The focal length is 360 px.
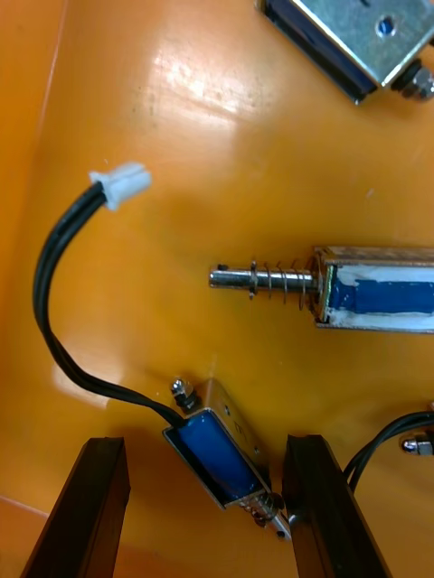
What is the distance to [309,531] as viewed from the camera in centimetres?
7.4

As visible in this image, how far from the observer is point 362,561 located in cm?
6.4

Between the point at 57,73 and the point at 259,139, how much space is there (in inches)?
1.87

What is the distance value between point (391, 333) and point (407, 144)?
0.045m

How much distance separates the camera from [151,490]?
0.362ft

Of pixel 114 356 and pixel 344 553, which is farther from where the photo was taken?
pixel 114 356

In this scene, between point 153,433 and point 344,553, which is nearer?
point 344,553

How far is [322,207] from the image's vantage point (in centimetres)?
8.1

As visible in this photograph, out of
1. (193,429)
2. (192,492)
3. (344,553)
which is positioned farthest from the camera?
(192,492)

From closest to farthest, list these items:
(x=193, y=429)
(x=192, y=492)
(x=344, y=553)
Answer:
(x=344, y=553)
(x=193, y=429)
(x=192, y=492)

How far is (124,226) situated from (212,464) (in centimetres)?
6.4

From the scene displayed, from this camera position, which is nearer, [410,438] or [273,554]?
[410,438]

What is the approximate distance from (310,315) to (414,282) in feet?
0.084

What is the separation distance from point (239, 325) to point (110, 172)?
0.049m

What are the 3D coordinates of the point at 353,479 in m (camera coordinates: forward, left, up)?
(0.092, -0.038, -0.052)

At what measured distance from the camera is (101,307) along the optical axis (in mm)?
94

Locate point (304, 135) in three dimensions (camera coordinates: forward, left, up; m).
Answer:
(0.077, -0.021, 0.032)

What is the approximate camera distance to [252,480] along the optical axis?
91 millimetres

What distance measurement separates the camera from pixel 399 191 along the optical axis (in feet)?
0.258

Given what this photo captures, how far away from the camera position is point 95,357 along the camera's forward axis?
98 millimetres

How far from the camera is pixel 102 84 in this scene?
0.258ft

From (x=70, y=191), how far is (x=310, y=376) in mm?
77

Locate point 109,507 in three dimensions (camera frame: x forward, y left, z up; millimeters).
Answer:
(82, 23, -53)
